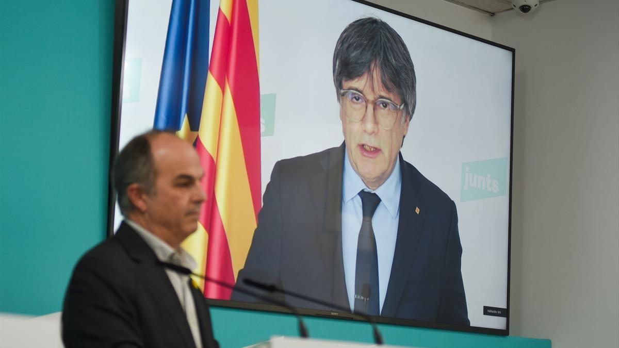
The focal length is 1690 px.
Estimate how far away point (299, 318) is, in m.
4.050
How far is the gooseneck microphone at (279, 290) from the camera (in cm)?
444.8
